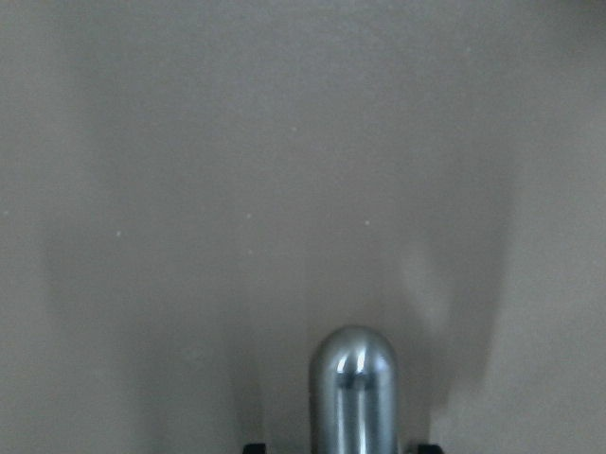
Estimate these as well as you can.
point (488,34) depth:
4.8 in
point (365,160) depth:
5.1 in
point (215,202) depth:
5.2 in
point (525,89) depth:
5.0 in
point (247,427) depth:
5.9 in
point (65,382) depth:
5.7 in
